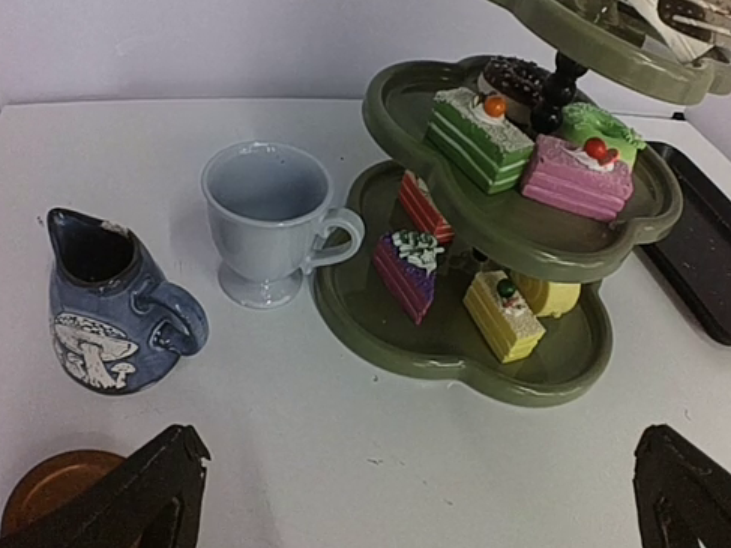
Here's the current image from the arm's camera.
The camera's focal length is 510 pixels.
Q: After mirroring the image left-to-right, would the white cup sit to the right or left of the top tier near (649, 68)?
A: Right
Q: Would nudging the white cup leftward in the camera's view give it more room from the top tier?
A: Yes
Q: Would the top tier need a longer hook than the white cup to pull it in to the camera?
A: No
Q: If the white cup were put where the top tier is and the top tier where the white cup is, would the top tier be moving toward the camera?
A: No
